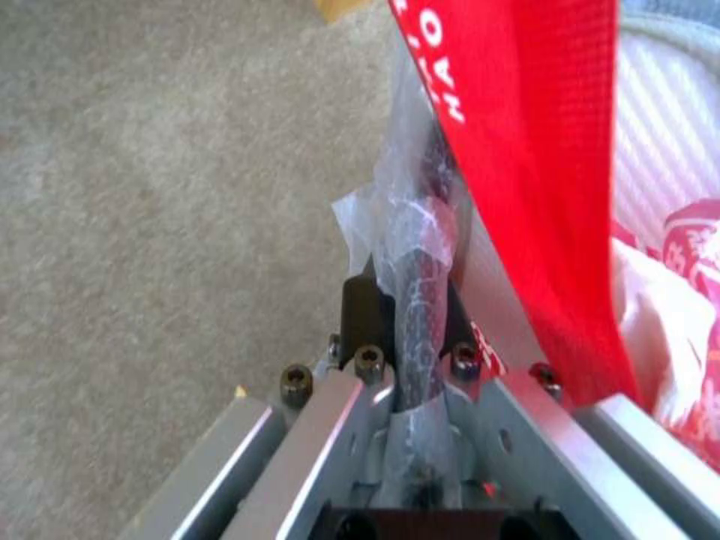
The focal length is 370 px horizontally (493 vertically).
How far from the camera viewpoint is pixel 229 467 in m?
0.069

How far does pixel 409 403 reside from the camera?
0.100 m

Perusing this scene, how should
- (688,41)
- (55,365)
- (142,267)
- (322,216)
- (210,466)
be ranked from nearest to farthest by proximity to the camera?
(210,466) → (688,41) → (55,365) → (142,267) → (322,216)

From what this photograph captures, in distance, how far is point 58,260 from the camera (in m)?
0.350

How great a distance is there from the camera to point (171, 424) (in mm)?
349

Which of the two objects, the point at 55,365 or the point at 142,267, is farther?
the point at 142,267

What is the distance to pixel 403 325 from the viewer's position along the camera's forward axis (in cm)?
10.7

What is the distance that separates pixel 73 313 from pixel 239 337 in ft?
0.504

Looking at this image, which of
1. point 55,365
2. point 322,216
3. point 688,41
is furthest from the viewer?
point 322,216

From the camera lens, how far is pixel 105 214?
1.231 ft

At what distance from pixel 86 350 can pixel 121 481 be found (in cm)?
9.7

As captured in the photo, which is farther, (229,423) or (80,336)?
(80,336)

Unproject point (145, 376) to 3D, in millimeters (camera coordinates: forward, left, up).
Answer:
(352, 208, -75)

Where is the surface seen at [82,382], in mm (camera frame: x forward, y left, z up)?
(332, 255, -75)

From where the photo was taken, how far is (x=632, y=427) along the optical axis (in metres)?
0.075

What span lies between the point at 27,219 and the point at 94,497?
21.0cm

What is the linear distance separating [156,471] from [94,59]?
1.149ft

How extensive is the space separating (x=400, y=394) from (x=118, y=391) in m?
0.342

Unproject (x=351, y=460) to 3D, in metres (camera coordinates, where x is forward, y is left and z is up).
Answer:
(0.084, 0.002, -0.032)

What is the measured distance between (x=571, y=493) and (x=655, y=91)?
166mm

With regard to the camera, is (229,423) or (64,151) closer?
(229,423)

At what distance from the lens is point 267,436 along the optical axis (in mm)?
79

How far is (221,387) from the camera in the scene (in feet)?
1.240
